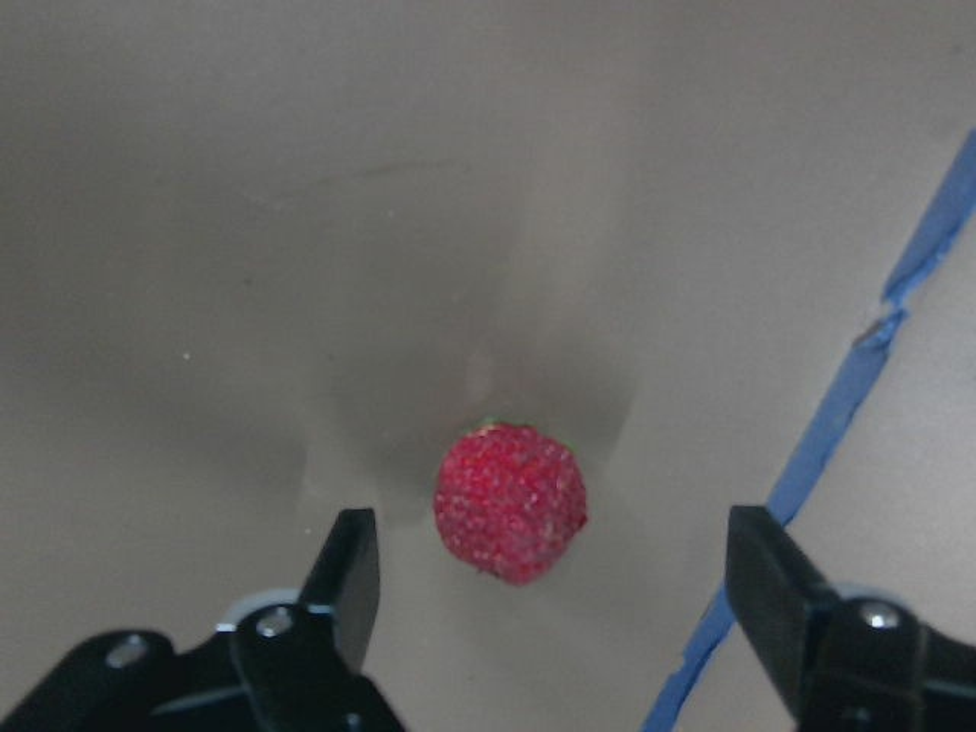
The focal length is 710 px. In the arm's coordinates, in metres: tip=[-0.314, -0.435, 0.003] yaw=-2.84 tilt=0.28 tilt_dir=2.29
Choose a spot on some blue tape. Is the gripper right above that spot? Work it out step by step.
Blue tape: pixel (950, 209)
Spot straight below the gripper: (544, 510)
Error right in the picture ≈ 0.082 m
Error up in the picture ≈ 0.068 m
Picture right, in the arm's axes = (cos(yaw), sin(yaw)) = (cos(-2.84), sin(-2.84)) = (-0.955, -0.297)
Picture up, in the arm's axes = (-sin(yaw), cos(yaw)) = (0.297, -0.955)
Move = error right * picture right + error up * picture up = 0.082 * (-0.955, -0.297) + 0.068 * (0.297, -0.955) = (-0.058, -0.089) m
Target = tip + move = (-0.314, -0.435) + (-0.058, -0.089) = (-0.372, -0.524) m
Length of the move = sqrt((-0.058)^2 + (-0.089)^2) = 0.106 m
Lined up (within 0.02 m)? 0.106 >= 0.02, so no
